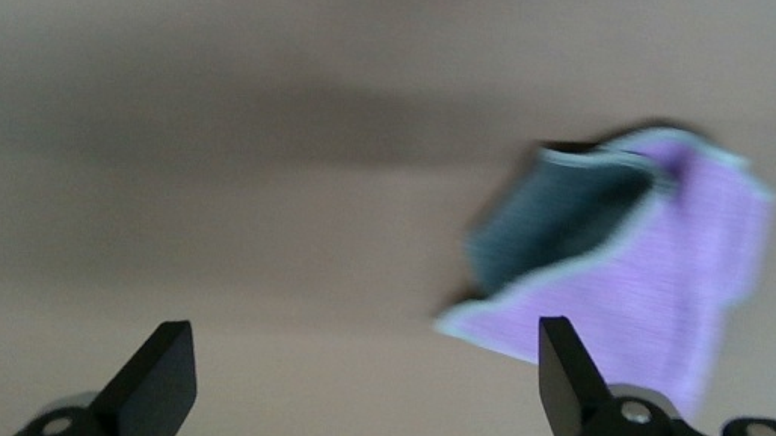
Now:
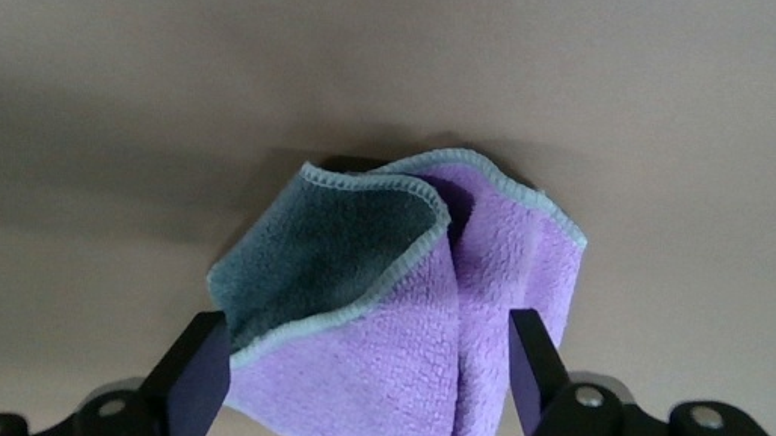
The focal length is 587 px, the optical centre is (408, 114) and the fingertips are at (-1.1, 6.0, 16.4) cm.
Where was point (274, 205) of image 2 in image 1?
[520, 183]
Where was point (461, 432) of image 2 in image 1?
[687, 346]
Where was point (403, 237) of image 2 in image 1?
[624, 198]
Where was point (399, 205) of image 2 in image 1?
[625, 176]
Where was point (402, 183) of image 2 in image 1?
[625, 159]
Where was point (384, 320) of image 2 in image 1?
[624, 259]
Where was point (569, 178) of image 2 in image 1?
[751, 140]
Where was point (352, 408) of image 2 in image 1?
[601, 330]
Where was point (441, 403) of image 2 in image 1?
[673, 321]
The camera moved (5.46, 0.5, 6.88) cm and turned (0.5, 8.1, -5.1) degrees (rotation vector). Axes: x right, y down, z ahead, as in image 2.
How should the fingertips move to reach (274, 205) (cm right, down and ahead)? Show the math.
Same point in image 1: (520, 183)
Lens distortion: small
Without the rotation = (520, 183) rotated by (-0.5, -8.1, 5.1) degrees = (429, 193)
Parallax in x = 429 - 274 = 155 px
Pixels from centre = 429 - 408 = 21 px
Depth = (focal length * move right - pixels from centre * move ahead) / parallax = (587 * 5.46 - 21 * 6.88) / 155 = (3205.02 - 144.48) / 155 = 3060.54 / 155 = 19.7 cm
Right of the camera = (x - centre x) * depth / focal length = (274 - 408) * 19.7 / 587 = -4.5 cm
Down from the camera = (y - centre y) * depth / focal length = (205 - 114) * 19.7 / 587 = 3.1 cm
From the fingertips = (right, down, depth) - fingertips = (-4.5, 3.1, 19.7) - (-1.1, 6.0, 16.4) = (-3.4, -2.9, 3.3) cm
Between the fingers? no
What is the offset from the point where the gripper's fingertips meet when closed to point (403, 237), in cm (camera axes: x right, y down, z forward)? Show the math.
Same point in image 1: (624, 198)
Lens distortion: small
Without the rotation = (624, 198) rotated by (-0.5, -8.1, 5.1) degrees = (526, 214)
Parallax in x = 526 - 403 = 123 px
Pixels from centre = 526 - 408 = 118 px
Depth = (focal length * move right - pixels from centre * move ahead) / parallax = (587 * 5.46 - 118 * 6.88) / 123 = (3205.02 - 811.84) / 123 = 2393.18 / 123 = 19.5 cm
Right of the camera = (x - centre x) * depth / focal length = (403 - 408) * 19.5 / 587 = -0.2 cm
Down from the camera = (y - centre y) * depth / focal length = (237 - 114) * 19.5 / 587 = 4.1 cm
From the fingertips = (right, down, depth) - fingertips = (-0.2, 4.1, 19.5) - (-1.1, 6.0, 16.4) = (0.9, -1.9, 3.1) cm
Between the fingers? no
